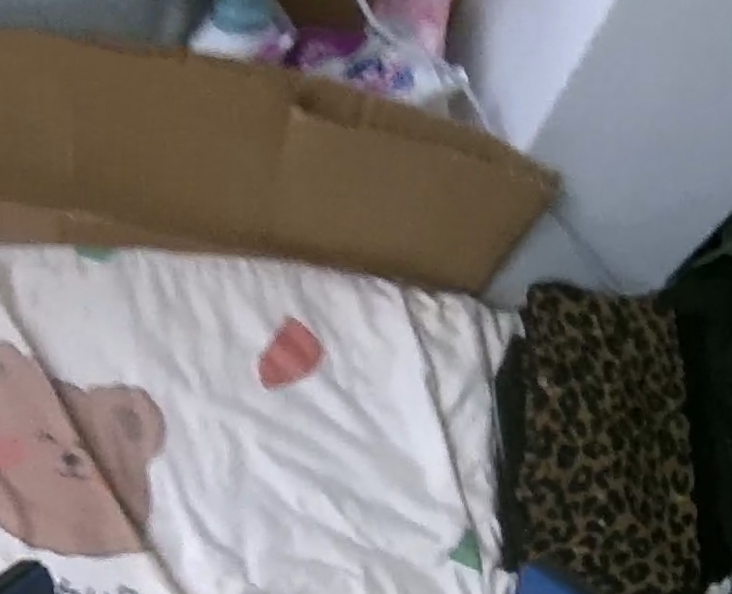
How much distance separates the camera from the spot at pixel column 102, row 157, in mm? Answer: 642 mm
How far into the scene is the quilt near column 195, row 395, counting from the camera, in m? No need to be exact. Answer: 0.61 m
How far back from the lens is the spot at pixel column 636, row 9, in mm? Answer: 476 mm
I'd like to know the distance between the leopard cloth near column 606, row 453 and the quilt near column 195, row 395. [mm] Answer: 375 mm
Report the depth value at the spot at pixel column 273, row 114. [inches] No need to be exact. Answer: 23 in
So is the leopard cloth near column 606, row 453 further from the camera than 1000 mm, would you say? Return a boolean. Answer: False
